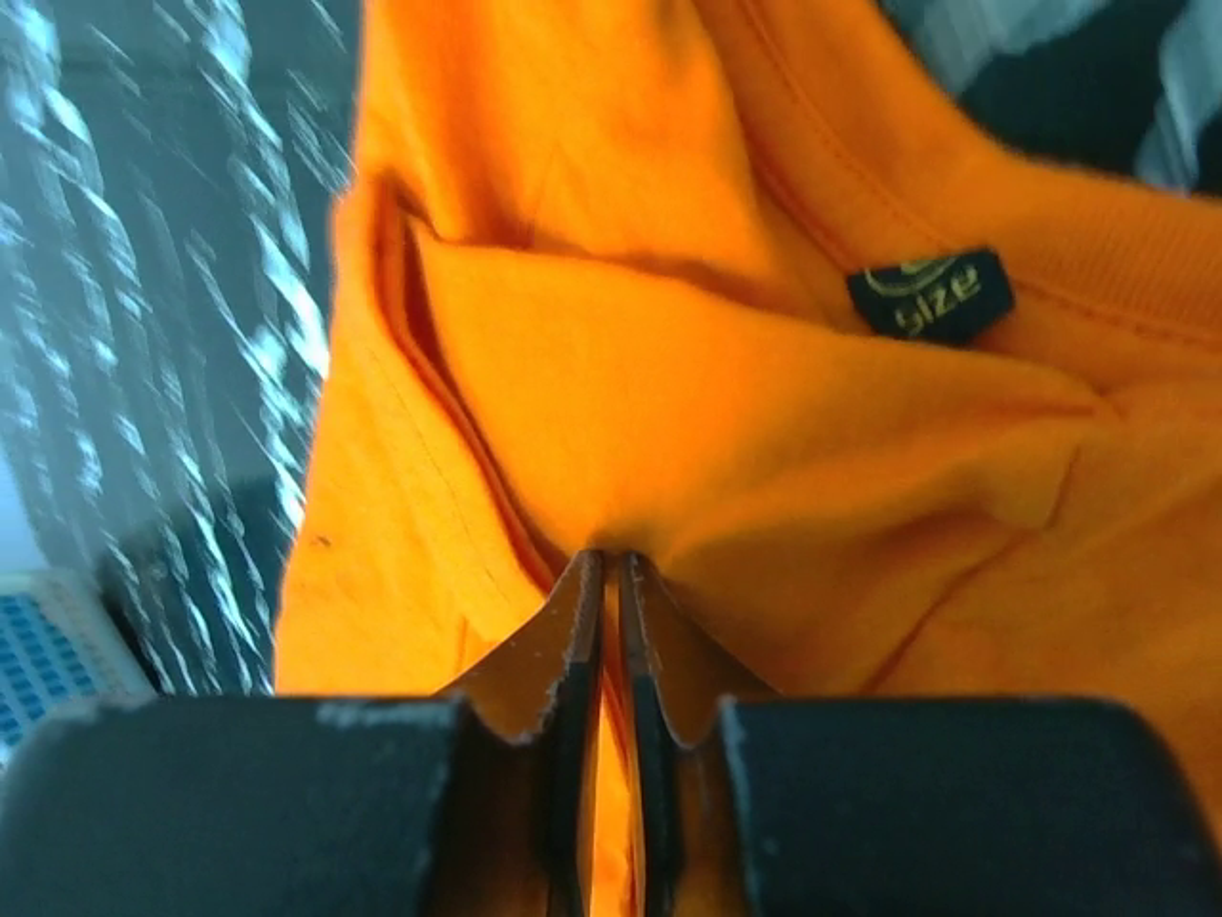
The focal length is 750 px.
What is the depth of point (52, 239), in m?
0.336
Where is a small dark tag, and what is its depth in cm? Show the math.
Position in the image: (940, 300)
Opposite edges: (861, 316), (1011, 289)
Span in pixels = √((1011 - 861)² + (316 - 289)²) = 152 px
Actual span ≈ 1.9 cm
Depth = focal length · actual span / span in pixels = 750 · 1.9 / 152 = 9.4 cm
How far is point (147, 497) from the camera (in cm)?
36.7
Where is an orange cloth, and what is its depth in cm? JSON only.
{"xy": [608, 214], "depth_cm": 12.0}
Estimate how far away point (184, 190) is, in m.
0.234
